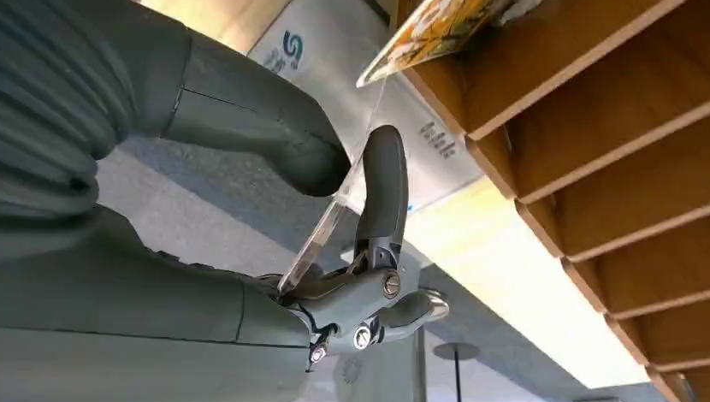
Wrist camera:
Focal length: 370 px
Q: Where along the depth axis is the spot at pixel (566,244), counting from the camera? I need it in metres. Just the number.
A: 0.120
Q: Where along the depth axis is the spot at pixel (405,137), counting from the camera? I need it in metres. Just the number.
A: 0.177
Q: Where along the depth axis is the spot at pixel (673,245), counting from the camera? I need it in metres. Just the number.
A: 0.118
Q: Where along the depth axis is the spot at pixel (541,131), counting from the camera? I need it in metres. Just the number.
A: 0.124
Q: Where along the depth axis is the spot at pixel (290,47), counting from the camera? I need it in metres. Just the number.
A: 0.155
Q: Where along the depth axis is the spot at pixel (576,166), counting from the camera? I need it in metres. Just the number.
A: 0.105
